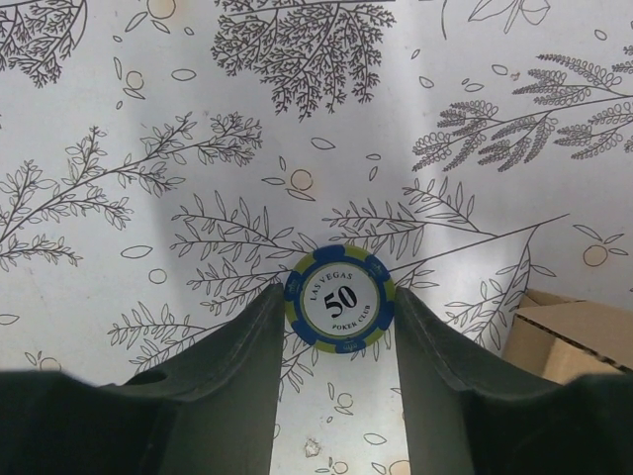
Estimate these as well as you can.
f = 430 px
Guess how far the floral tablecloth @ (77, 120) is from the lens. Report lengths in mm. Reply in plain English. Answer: From the lens, the floral tablecloth @ (77, 120) is about 150mm away.
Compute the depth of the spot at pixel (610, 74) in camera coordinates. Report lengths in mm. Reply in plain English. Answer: The spot at pixel (610, 74) appears at a camera distance of 134mm.
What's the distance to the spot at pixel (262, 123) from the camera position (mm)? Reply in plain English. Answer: From the viewpoint of this photo, the spot at pixel (262, 123) is 146mm away.
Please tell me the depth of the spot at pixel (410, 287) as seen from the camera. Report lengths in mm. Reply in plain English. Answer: Relative to the camera, the spot at pixel (410, 287) sits at a depth of 150mm.
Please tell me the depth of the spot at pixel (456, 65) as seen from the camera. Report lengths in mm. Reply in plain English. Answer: From the viewpoint of this photo, the spot at pixel (456, 65) is 138mm away.
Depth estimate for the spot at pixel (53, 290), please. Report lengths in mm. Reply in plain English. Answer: The distance from the camera to the spot at pixel (53, 290) is 161mm.
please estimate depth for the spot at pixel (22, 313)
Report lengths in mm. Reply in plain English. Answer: The range from the camera to the spot at pixel (22, 313) is 163mm.
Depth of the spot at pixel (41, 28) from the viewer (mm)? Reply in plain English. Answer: Measured from the camera, the spot at pixel (41, 28) is 146mm away.
